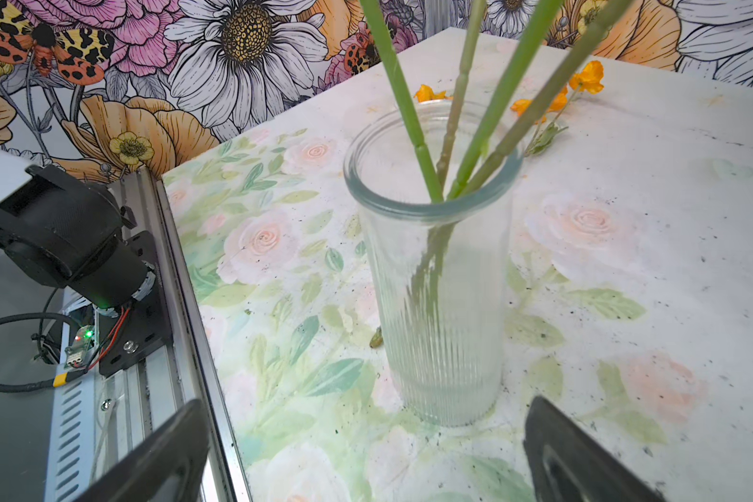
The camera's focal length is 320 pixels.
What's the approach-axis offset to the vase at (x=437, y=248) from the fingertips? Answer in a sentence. The vase at (x=437, y=248) is 0.043m ahead.
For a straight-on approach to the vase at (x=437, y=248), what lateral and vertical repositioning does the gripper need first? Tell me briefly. Just 0.028m to the right and 0.028m up.
